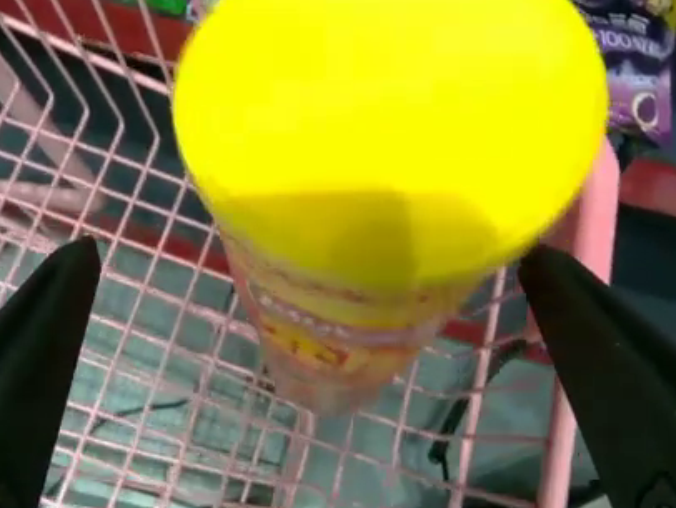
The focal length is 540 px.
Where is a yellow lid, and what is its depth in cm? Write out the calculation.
Location: (390, 99)
Edge pixels: (177, 133), (601, 133)
Apparent size = 601 - 177 = 424 px
Actual size ≈ 6.4 cm
Depth = focal length * actual size / apparent size = 540 * 6.4 / 424 = 8.2 cm
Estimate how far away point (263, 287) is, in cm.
10.6
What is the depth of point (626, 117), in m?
0.434
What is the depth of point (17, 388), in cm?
8.2
